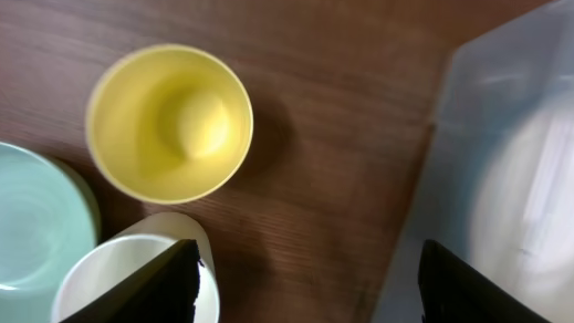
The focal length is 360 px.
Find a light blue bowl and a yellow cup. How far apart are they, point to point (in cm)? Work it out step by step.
Light blue bowl: pixel (27, 206), depth ≈ 23.3 cm
Yellow cup: pixel (169, 108), depth ≈ 24.6 cm
Offset across the image ≈ 11.0 cm
Depth offset = 24.6 - 23.3 = 1.3 cm
Straight-line distance = √(offset across the image² + depth offset²) = √(11.0² + 1.3²) = 11.1 cm
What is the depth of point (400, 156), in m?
0.287
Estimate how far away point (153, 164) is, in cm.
21.4
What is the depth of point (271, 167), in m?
0.266
